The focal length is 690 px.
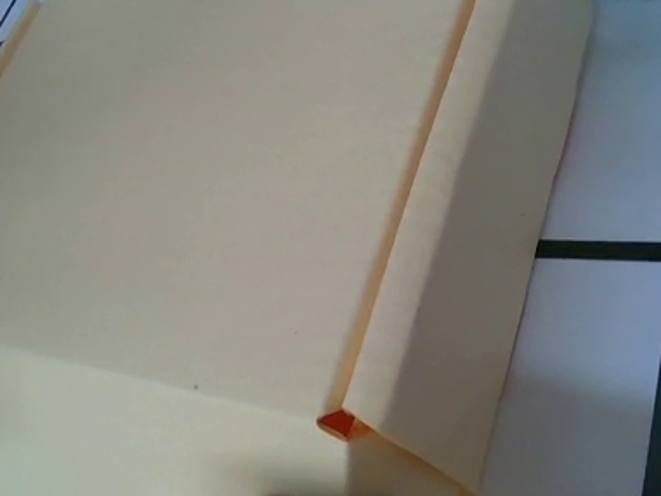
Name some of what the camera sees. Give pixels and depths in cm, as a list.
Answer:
- box (195, 198): 11.6 cm

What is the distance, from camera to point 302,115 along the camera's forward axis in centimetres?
11.3

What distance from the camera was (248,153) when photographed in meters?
0.115

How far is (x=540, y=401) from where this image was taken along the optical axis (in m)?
0.115

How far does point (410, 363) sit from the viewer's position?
88 millimetres

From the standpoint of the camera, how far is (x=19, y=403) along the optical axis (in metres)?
0.121

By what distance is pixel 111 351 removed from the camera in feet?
0.352

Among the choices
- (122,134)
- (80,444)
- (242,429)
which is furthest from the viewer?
(122,134)

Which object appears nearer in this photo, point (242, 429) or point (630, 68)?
point (242, 429)

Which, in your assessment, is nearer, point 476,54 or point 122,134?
point 476,54

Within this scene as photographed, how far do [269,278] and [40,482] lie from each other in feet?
0.201

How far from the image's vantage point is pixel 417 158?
98 millimetres

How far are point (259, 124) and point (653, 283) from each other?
7.2 centimetres

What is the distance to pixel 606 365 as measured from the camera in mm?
113

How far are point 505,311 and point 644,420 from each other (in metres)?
0.027

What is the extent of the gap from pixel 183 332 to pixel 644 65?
0.105 meters

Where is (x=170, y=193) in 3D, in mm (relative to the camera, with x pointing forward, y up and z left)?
(121, 10, 28)

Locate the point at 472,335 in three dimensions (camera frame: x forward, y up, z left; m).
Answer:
(0.104, -0.013, -0.022)
